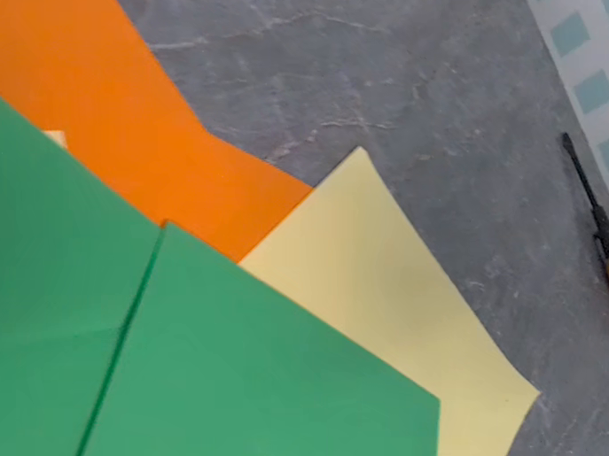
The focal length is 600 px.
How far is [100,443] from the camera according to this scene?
0.727 feet

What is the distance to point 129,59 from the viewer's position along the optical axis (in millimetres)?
307

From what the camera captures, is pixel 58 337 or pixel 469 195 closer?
pixel 58 337

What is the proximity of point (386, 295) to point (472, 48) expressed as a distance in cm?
25.1

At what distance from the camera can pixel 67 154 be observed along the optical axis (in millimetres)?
263

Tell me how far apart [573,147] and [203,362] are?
42.0 centimetres

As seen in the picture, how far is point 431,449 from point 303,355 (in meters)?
0.096

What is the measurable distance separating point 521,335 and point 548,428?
0.060 m

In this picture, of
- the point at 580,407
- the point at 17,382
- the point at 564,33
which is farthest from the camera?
the point at 564,33

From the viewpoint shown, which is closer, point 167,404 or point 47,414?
point 47,414

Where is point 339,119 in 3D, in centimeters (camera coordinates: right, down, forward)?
(1.8, -6.0, 39.4)

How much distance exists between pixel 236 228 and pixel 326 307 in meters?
0.065

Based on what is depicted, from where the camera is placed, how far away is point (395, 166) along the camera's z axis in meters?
0.414

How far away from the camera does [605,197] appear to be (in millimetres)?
583

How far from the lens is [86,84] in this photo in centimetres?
28.5

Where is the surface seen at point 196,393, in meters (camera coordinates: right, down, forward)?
(-0.049, 0.070, 0.258)

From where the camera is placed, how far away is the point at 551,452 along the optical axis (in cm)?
40.8

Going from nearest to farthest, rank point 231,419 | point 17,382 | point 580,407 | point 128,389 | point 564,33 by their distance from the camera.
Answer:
point 17,382, point 128,389, point 231,419, point 580,407, point 564,33

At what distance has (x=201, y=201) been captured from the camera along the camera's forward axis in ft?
0.992

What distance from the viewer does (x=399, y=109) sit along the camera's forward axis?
0.439m

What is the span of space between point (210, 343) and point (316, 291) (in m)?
0.076

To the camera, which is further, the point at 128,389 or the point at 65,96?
the point at 65,96

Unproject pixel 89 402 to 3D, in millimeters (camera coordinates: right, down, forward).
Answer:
(-88, 66, 225)
